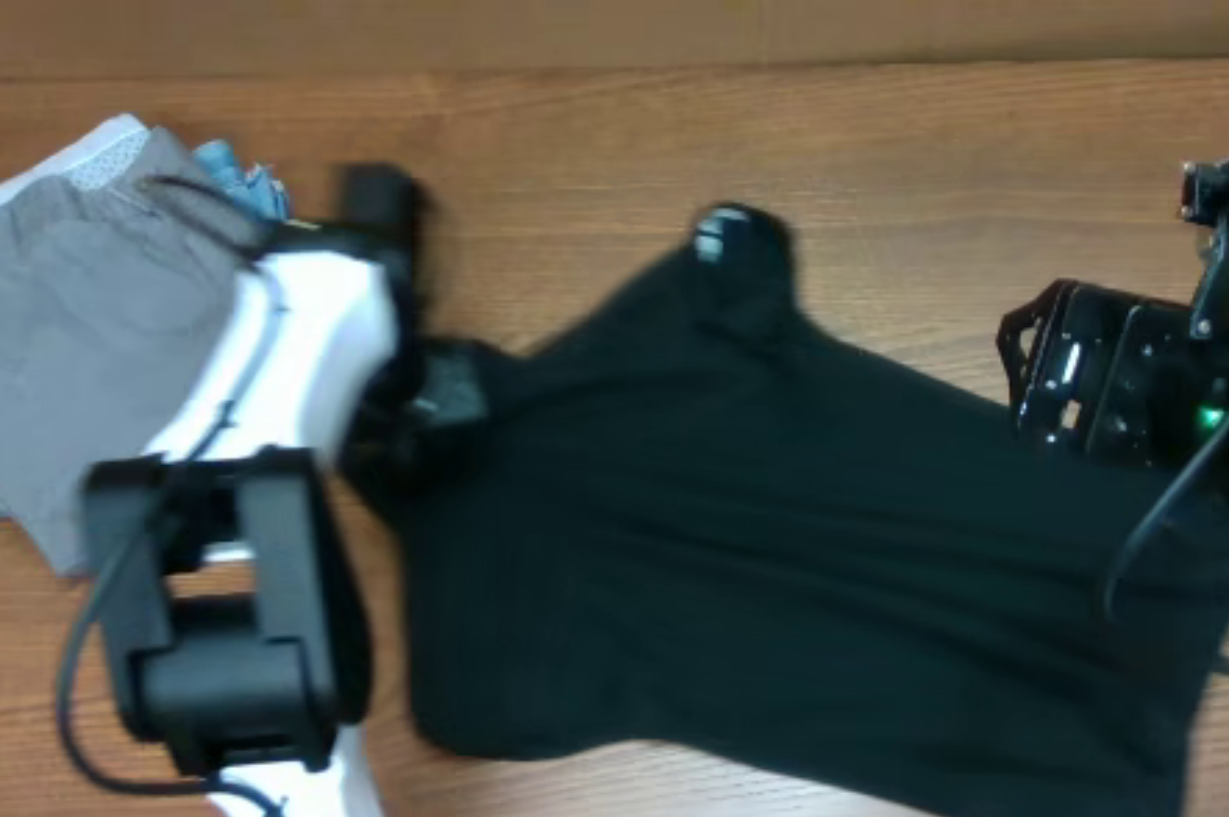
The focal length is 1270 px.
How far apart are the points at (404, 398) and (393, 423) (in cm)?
3.8
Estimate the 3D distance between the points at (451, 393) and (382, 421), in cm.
4.9
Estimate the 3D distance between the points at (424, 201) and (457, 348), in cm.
10.9
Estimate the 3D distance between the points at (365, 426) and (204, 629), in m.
0.329
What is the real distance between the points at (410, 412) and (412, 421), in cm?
1.3
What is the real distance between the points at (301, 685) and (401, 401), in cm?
31.7
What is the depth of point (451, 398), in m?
0.848
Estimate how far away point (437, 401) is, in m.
0.837
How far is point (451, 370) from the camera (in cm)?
85.5
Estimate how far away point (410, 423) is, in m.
0.834
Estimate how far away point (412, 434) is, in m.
0.842
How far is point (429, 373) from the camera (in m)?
0.800
